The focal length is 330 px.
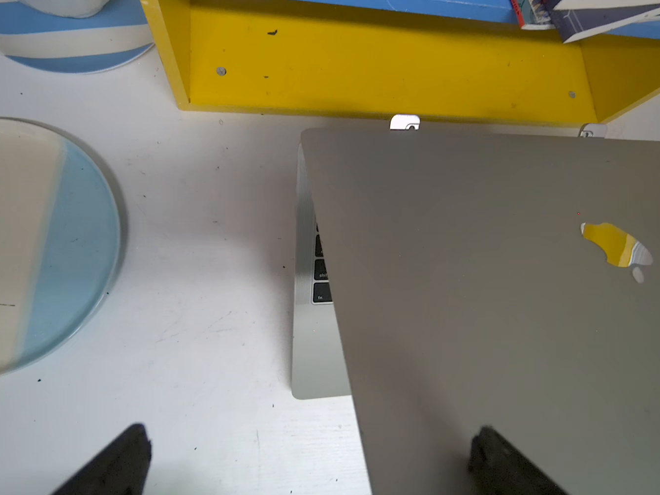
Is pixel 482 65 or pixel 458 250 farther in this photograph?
pixel 482 65

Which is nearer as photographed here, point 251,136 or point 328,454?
point 328,454

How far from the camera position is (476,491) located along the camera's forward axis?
9.5cm

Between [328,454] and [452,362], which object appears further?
[328,454]

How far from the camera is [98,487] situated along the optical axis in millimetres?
69

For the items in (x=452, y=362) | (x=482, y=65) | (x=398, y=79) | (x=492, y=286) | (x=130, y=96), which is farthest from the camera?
(x=482, y=65)

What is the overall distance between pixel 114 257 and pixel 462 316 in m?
0.289

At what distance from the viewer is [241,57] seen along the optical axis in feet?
1.140

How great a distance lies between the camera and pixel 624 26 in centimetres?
27.9

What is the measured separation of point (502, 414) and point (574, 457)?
0.077ft

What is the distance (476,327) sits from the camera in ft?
0.436

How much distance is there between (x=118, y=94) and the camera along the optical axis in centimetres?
32.4

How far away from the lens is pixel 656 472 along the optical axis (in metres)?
0.109

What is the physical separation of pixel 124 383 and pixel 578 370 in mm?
315

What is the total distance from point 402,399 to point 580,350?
0.080m

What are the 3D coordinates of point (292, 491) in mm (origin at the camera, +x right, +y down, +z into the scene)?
(-34, 201, 288)

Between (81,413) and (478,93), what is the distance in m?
0.506

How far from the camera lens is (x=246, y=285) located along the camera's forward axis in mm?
314

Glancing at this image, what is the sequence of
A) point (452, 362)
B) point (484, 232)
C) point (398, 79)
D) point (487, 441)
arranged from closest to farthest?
point (487, 441), point (452, 362), point (484, 232), point (398, 79)

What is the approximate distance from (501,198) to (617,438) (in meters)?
0.117

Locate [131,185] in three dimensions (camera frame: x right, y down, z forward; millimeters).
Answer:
(-191, -56, 310)

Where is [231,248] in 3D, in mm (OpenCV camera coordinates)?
(-96, 1, 318)

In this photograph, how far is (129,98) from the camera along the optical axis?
326 millimetres
